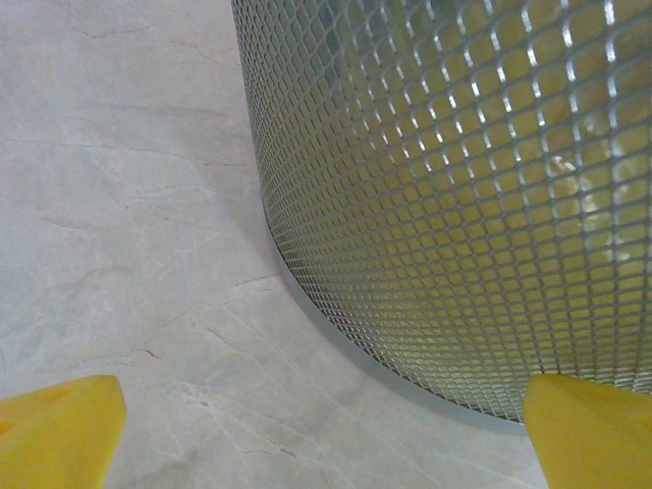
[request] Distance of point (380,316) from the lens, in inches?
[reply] ~4.6 in
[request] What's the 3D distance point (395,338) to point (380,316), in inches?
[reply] ~0.4 in
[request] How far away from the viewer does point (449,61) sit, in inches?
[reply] ~2.5 in
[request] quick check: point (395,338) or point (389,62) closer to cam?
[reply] point (389,62)
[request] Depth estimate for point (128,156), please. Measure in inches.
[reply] ~7.9 in
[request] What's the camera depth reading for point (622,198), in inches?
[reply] ~2.4 in
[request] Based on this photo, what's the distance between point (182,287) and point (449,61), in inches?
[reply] ~5.1 in
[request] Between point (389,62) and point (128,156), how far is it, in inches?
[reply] ~6.7 in
